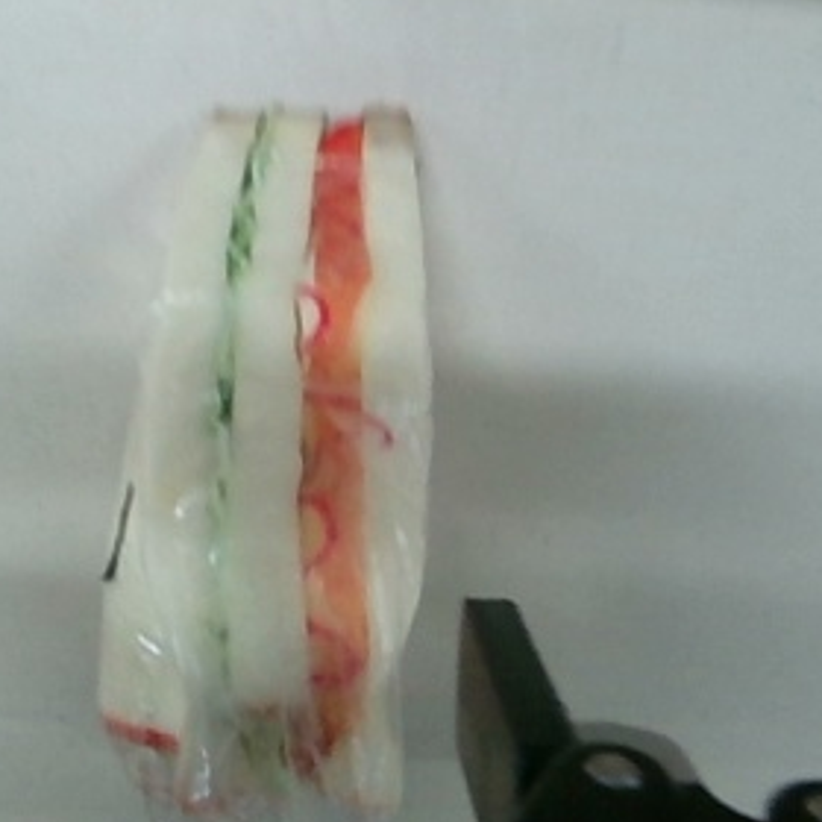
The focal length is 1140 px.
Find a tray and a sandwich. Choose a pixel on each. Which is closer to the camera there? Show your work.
Tray: pixel (797, 309), depth ≈ 25.8 cm
Sandwich: pixel (277, 488), depth ≈ 19.2 cm
Depths: 19.2 < 25.8
Closer to the camera: sandwich
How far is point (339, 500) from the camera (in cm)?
19.2
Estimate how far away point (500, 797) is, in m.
0.12
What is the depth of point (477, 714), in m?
0.14
